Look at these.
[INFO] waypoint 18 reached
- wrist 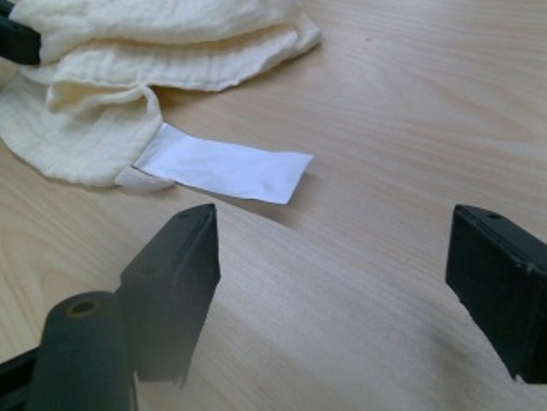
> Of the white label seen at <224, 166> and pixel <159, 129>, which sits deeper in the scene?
pixel <159, 129>
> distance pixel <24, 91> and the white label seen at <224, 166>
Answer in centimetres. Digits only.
18.8
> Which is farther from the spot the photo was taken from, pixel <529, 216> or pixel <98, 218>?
pixel <98, 218>
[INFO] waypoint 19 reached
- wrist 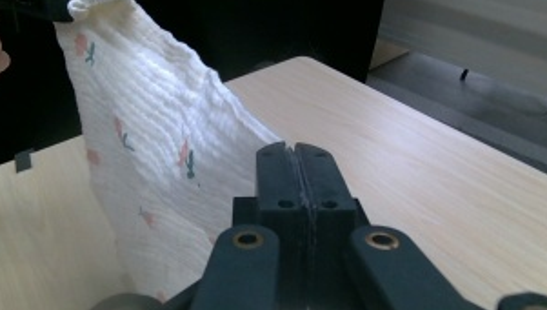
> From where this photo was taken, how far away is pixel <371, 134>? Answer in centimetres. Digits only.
56.9
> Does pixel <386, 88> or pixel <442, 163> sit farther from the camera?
pixel <386, 88>
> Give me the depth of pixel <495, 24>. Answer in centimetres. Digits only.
141.2
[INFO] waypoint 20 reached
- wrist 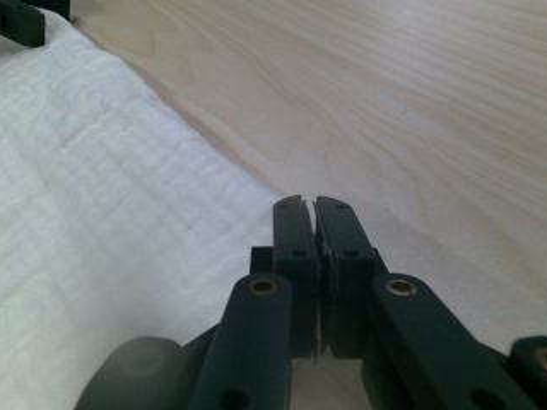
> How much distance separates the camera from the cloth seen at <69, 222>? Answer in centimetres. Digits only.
13.9
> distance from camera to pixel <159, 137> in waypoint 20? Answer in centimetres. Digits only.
15.4
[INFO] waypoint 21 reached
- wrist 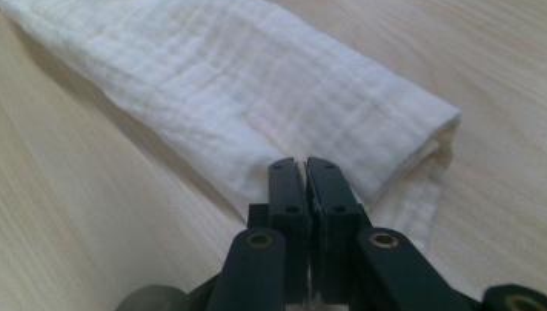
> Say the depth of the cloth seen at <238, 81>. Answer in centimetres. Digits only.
13.3
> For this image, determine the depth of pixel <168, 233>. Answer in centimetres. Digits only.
11.6
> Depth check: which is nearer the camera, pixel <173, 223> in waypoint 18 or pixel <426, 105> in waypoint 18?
pixel <173, 223> in waypoint 18
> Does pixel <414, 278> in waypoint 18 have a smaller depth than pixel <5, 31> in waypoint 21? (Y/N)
Y
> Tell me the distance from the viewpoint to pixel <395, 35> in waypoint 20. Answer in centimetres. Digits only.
16.4
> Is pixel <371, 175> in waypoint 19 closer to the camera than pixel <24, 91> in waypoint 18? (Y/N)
N
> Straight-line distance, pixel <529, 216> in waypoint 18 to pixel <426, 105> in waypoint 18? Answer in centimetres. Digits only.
7.3
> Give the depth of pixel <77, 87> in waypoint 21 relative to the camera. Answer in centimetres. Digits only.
15.3
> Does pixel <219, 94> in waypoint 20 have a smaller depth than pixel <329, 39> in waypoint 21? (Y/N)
N
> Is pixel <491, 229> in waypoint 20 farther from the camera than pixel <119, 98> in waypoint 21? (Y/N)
N
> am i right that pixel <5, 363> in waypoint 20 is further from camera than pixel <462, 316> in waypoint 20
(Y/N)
Y
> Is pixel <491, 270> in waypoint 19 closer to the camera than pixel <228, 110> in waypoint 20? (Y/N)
N
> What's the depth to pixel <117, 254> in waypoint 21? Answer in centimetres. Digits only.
11.4
